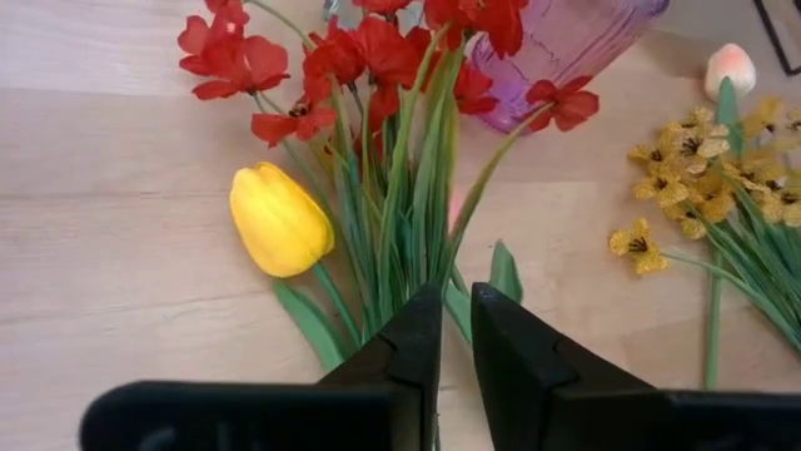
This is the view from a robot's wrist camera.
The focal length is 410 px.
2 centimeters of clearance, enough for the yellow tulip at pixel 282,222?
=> no
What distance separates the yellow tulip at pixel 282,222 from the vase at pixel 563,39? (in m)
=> 0.154
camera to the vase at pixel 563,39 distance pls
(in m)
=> 0.190
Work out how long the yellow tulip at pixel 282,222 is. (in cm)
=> 4.4
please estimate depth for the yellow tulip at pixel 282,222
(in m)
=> 0.146
